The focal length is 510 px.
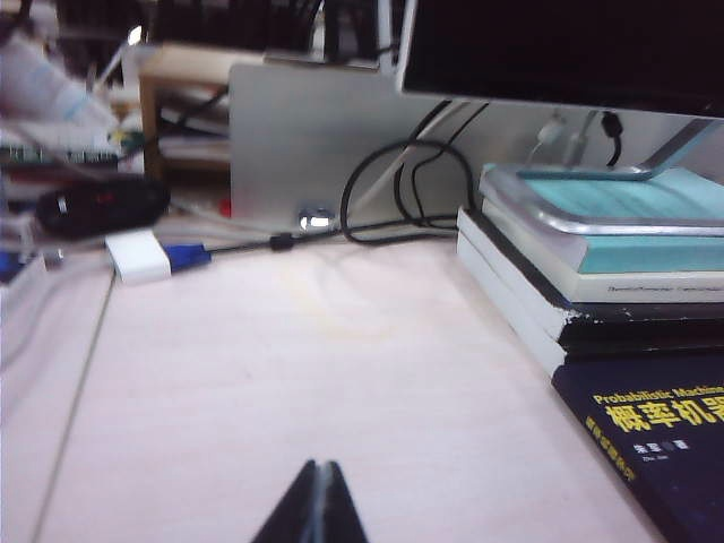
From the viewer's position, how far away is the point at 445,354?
391 mm

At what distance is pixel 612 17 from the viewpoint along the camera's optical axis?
351 millimetres

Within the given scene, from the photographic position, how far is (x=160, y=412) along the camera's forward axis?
12.07 inches

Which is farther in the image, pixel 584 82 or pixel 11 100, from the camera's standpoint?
pixel 11 100

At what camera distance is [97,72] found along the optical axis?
0.668 m

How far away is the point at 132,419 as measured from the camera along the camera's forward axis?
0.983 feet

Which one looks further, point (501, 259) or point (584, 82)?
point (501, 259)

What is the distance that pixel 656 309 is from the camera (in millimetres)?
394

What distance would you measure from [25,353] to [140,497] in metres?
0.148

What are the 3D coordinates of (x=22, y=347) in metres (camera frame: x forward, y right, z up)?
(0.339, -0.230, -0.049)

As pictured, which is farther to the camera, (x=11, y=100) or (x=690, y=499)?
(x=11, y=100)

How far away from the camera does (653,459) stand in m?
0.295

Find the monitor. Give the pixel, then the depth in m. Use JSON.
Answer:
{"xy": [566, 50], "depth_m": 0.356}

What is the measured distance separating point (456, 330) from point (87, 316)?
28.1 cm

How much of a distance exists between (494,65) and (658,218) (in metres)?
0.181

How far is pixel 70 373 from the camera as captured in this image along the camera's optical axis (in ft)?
1.065

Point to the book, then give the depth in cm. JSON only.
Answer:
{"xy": [669, 436], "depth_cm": 31.3}

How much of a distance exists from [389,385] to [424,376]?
2.9 cm

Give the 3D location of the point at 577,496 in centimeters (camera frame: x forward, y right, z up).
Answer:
(29.0, 11.6, -12.6)
